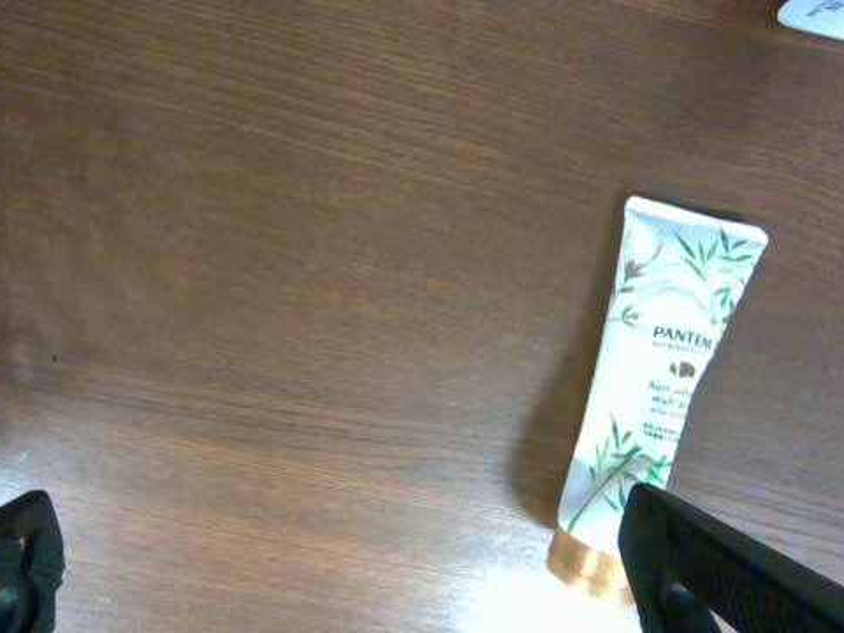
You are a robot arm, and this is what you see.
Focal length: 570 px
The tube at <688, 254> is positioned to the gripper's right.
The tube at <688, 254> has a depth from the camera of 297 mm.
